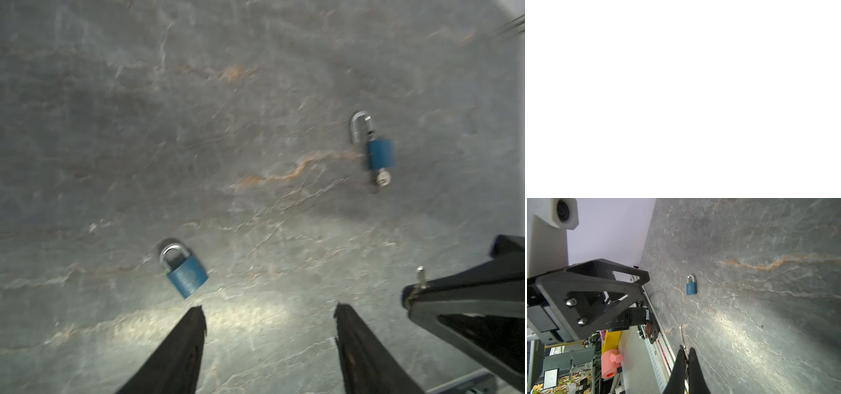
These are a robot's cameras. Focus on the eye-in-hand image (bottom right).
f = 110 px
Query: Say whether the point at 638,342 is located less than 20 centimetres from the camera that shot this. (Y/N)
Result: N
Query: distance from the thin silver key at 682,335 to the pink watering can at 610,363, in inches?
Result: 25.8 inches
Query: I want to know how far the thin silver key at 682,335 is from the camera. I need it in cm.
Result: 26.7 centimetres
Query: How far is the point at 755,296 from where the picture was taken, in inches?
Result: 6.1 inches
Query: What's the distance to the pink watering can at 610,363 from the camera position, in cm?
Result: 65.3 centimetres
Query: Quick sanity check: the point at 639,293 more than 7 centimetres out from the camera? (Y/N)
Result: Y
